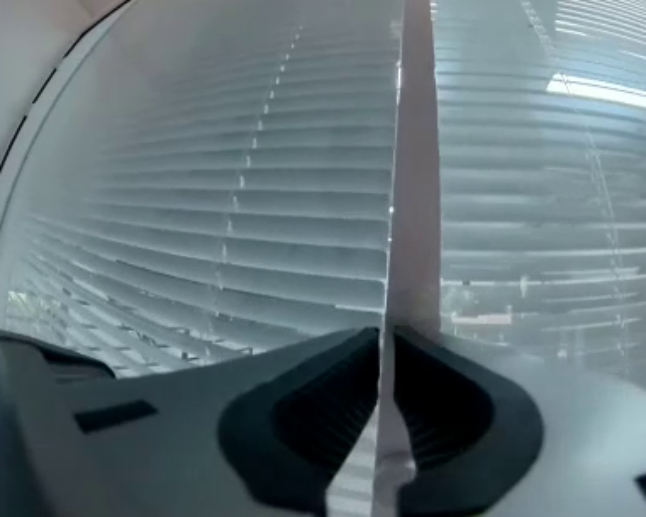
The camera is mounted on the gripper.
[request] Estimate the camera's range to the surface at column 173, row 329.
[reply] About 0.247 meters
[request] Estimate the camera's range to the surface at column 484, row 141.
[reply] About 0.185 meters
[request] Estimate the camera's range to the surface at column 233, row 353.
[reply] About 0.221 meters
